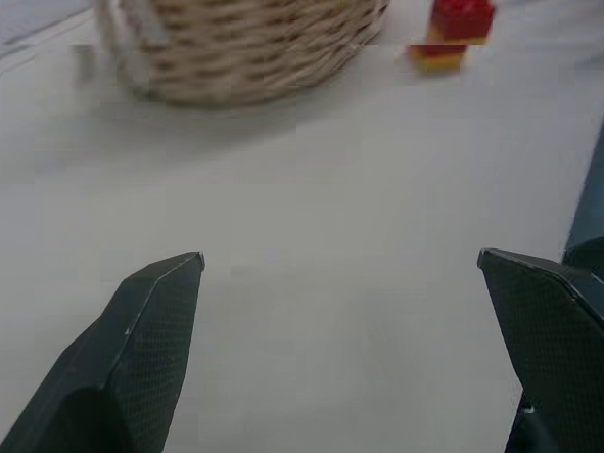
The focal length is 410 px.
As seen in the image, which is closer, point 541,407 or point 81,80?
point 541,407

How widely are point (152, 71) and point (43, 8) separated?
0.504ft

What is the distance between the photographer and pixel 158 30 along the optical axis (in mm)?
238

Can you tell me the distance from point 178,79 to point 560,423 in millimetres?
259

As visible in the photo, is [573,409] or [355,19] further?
[355,19]

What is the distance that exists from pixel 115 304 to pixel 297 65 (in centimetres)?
20.2

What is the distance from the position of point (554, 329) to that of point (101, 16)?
305 mm

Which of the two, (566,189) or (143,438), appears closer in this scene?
(143,438)

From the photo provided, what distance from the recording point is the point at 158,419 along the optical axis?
68 mm

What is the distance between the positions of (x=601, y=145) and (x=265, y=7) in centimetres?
19.6

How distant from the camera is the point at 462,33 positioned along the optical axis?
10.35 inches

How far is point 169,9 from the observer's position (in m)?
0.228

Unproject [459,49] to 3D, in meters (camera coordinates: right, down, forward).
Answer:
(0.104, -0.117, 0.268)

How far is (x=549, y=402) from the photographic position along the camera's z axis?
73 millimetres

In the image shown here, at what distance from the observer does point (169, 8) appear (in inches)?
8.98

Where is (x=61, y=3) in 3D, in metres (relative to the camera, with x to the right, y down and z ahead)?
(-0.199, -0.185, 0.330)

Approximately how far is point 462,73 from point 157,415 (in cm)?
27.5

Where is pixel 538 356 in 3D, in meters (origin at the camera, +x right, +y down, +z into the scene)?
(0.046, 0.025, 0.077)

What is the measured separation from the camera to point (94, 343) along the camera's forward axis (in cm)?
6.0

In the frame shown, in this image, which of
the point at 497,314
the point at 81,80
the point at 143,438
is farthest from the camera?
the point at 81,80

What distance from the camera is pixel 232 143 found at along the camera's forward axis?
23.6cm

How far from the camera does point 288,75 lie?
9.46 inches

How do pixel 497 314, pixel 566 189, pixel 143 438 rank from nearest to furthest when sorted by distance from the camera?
1. pixel 143 438
2. pixel 497 314
3. pixel 566 189
